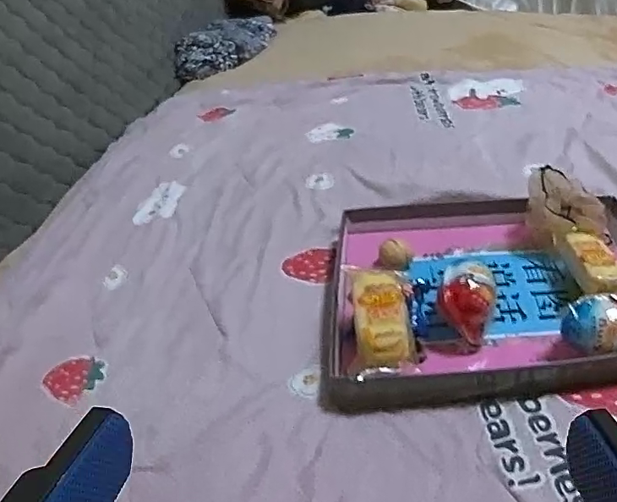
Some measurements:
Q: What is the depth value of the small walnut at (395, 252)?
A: ~49.2 cm.
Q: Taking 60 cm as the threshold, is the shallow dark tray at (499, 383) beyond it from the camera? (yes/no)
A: No.
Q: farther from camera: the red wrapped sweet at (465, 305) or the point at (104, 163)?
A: The point at (104, 163).
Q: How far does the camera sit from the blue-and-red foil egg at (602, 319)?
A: ~34.3 cm.
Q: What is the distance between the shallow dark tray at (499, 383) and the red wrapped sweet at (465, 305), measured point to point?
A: ~6.8 cm.
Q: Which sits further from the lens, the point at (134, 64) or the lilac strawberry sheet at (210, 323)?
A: The point at (134, 64).
